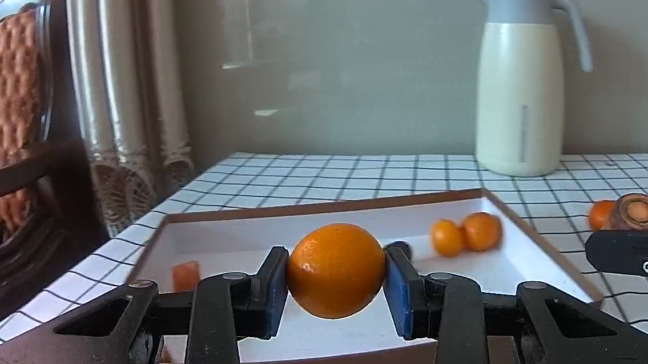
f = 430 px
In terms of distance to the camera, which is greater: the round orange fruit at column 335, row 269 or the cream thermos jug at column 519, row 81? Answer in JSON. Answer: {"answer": "cream thermos jug"}
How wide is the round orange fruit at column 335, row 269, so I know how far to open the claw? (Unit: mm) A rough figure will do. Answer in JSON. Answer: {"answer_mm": 34}
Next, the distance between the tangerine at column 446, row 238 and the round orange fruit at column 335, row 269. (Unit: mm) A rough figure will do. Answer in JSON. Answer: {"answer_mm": 277}
